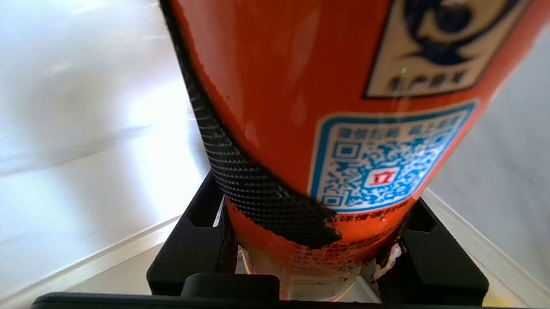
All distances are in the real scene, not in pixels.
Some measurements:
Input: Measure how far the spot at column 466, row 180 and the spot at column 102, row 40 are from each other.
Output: approximately 0.600 meters
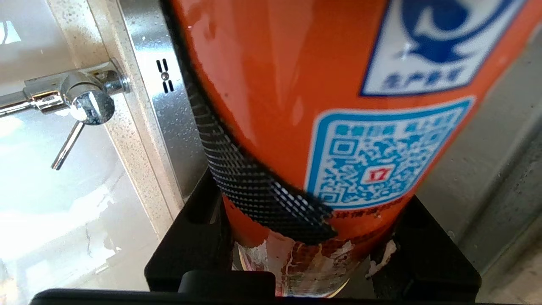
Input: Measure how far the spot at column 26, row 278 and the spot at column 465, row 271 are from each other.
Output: approximately 0.686 meters
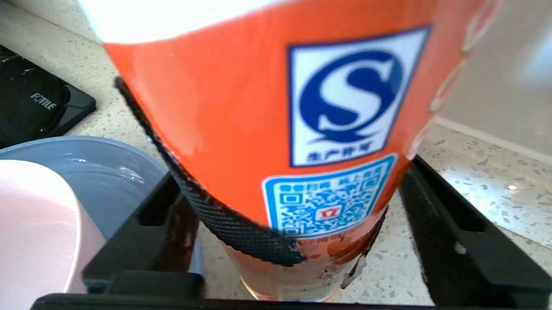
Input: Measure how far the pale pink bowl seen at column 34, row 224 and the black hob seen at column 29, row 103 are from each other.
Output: approximately 0.154 meters
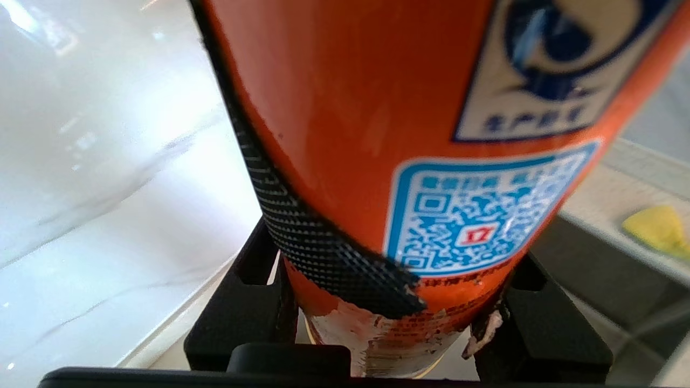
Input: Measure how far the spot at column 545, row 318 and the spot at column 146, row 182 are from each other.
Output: approximately 0.448 meters
